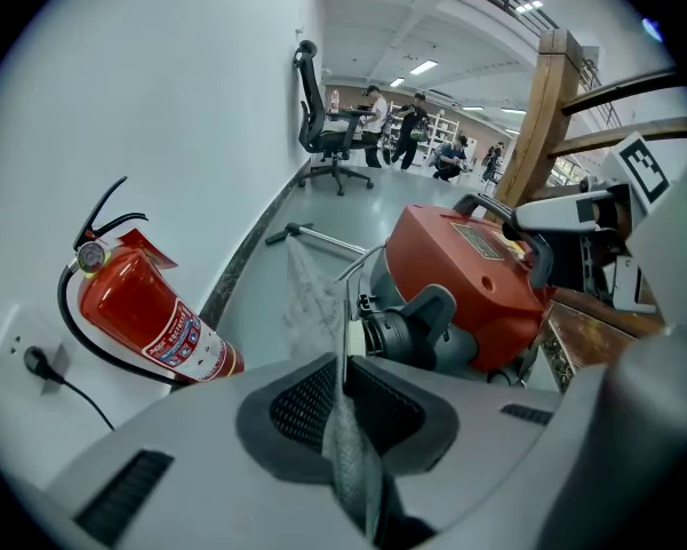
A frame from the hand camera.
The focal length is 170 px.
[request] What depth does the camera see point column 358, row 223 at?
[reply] Close to 1.025 m.
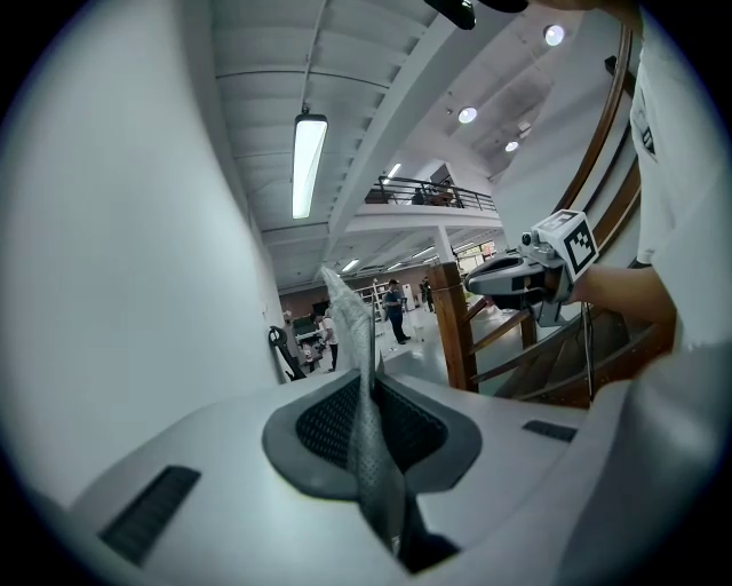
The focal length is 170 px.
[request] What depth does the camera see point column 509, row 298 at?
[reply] Close to 0.221 m.
